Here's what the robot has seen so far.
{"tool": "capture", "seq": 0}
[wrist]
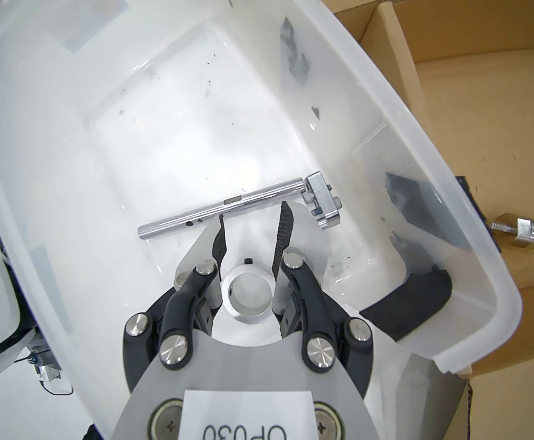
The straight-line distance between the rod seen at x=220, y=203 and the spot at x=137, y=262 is 0.106 m.
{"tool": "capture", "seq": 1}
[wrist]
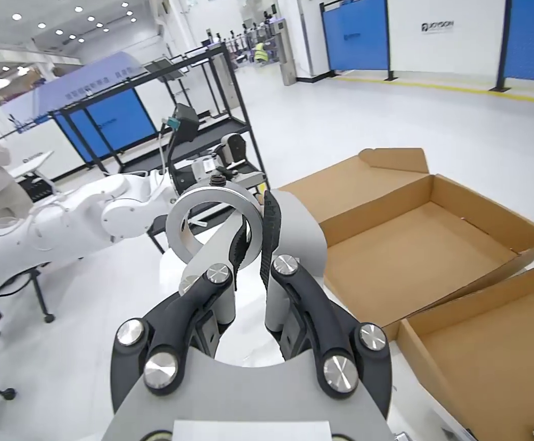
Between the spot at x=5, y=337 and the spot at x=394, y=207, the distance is 2.381 m.
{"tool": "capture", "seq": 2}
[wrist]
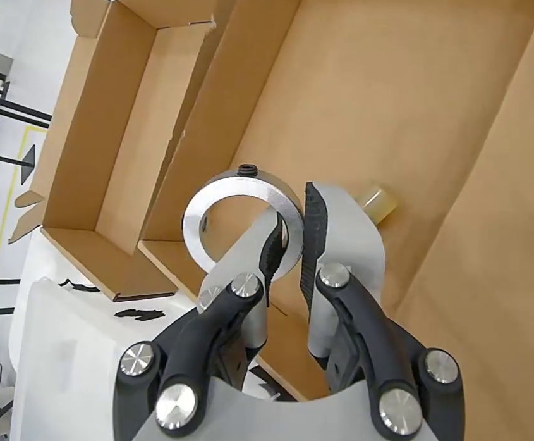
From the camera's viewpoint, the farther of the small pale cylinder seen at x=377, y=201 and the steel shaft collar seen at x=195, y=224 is the small pale cylinder.
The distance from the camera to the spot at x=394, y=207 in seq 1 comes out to 0.515 m.
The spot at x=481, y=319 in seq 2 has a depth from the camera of 0.134 m.
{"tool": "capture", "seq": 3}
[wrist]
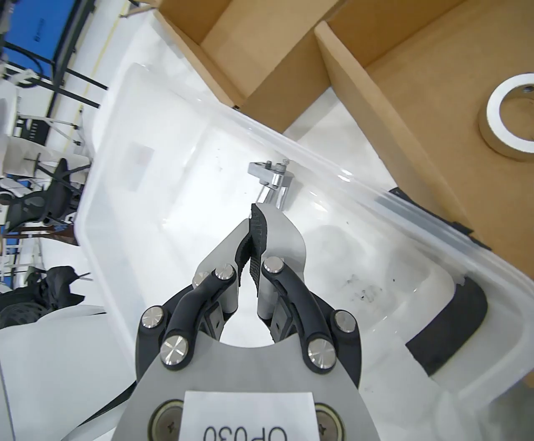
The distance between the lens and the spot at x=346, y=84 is 0.122 m.
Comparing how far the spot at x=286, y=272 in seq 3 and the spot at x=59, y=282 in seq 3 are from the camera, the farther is the spot at x=59, y=282 in seq 3.
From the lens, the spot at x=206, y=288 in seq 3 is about 0.078 m away.
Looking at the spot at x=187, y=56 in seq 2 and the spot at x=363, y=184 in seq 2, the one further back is the spot at x=187, y=56 in seq 2.
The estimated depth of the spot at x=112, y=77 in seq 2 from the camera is 0.418 m.
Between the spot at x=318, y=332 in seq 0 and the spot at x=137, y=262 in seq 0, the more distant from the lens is the spot at x=137, y=262 in seq 0.
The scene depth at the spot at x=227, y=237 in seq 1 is 0.111 m.
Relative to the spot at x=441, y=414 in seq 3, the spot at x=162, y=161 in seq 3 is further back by 0.186 m.
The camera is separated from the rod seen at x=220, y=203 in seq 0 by 0.181 m.
